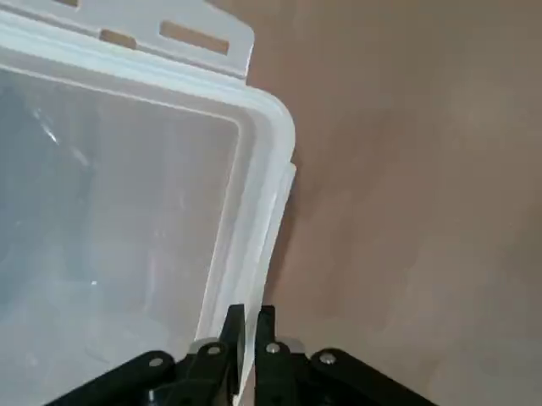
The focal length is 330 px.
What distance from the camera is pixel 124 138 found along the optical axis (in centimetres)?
20.6

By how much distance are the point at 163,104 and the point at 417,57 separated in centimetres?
16.4

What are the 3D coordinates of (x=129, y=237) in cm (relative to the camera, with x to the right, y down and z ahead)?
(-9.9, 2.3, 22.7)

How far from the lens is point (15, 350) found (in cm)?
23.6

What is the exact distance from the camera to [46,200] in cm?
20.9

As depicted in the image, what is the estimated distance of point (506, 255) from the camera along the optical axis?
26.3cm

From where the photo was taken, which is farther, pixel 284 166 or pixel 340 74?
pixel 340 74

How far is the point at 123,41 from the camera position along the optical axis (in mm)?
145

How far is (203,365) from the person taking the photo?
0.328 ft

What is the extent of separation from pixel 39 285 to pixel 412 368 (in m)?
0.308

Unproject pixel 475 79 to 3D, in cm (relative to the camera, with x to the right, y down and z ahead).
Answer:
(13.6, -8.4, 21.8)

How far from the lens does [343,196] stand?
0.769ft

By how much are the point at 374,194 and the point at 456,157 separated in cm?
6.4

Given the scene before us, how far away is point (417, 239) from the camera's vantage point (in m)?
0.251

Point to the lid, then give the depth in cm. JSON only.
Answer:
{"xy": [148, 194], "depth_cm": 21.9}

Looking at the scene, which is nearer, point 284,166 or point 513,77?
point 284,166

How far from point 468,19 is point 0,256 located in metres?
0.338

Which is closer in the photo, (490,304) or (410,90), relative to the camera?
(410,90)
